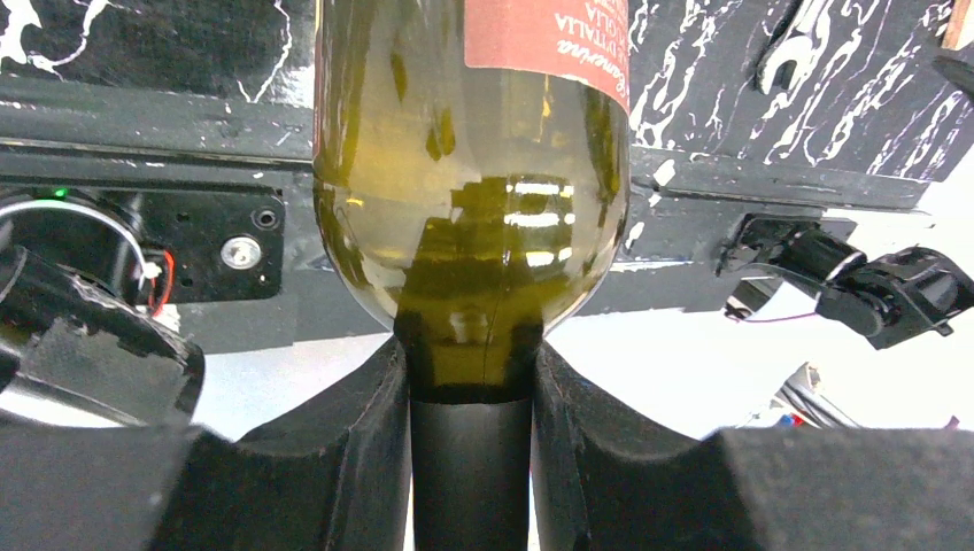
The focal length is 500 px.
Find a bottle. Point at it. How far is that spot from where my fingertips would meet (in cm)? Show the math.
Where the fingertips would meet: at (470, 339), depth: about 14.9 cm
Bottle: at (471, 88), depth: about 9.5 cm
Forward = object depth - fingertip depth = 9.5 - 14.9 = -5.4 cm
Right of the fingertips: about 0.1 cm
Down from the fingertips: about -5.4 cm
Total distance = sqrt(forward^2 + right^2 + down^2) = sqrt((-5.4)^2 + 0.1^2 + (-5.4)^2) = 7.6 cm
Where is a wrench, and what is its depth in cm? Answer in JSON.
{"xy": [789, 51], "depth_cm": 36.2}
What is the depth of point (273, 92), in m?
0.24
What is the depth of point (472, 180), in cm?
9.6
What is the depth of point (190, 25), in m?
0.21
